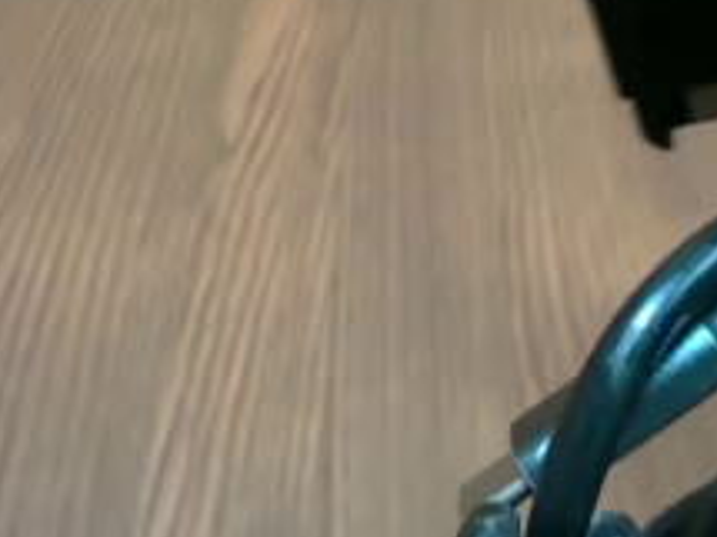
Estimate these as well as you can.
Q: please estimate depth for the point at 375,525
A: ~473 mm.
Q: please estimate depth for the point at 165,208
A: ~622 mm.
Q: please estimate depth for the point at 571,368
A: ~524 mm.
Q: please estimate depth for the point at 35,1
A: ~776 mm.
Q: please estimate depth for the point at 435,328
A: ~549 mm.
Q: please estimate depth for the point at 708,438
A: ~487 mm.
